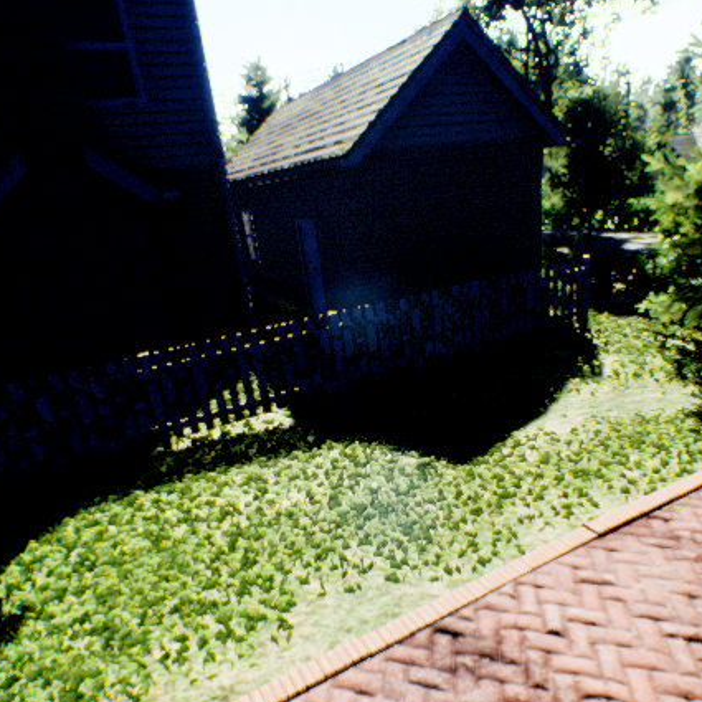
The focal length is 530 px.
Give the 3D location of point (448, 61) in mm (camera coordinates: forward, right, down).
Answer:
(11203, 2016, -5846)

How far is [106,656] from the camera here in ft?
12.8

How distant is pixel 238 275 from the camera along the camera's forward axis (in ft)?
33.5

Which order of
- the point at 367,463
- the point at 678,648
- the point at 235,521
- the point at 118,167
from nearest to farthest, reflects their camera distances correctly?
the point at 678,648, the point at 235,521, the point at 367,463, the point at 118,167

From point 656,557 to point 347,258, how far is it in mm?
8473

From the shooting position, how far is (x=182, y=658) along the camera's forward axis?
12.4 feet

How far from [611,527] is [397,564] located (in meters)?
2.12

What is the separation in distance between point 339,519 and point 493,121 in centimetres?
1003

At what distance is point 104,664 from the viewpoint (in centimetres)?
385

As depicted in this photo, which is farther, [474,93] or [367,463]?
[474,93]

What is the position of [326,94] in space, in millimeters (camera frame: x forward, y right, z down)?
(15122, -635, -6946)

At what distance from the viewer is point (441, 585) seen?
14.3ft

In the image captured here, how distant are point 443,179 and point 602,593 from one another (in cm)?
951

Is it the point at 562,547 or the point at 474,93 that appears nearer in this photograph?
the point at 562,547

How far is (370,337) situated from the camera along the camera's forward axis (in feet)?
27.1

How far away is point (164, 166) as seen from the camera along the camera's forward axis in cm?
931

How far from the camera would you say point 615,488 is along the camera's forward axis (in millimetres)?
5773

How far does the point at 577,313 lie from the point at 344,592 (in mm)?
7910

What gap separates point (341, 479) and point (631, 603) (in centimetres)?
322

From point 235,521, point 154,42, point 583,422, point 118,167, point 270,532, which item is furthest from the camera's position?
point 154,42

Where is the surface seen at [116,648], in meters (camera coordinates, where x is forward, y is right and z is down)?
(3.98, -1.80, 2.30)

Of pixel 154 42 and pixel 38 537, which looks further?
pixel 154 42

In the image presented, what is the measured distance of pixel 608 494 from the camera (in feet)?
18.5
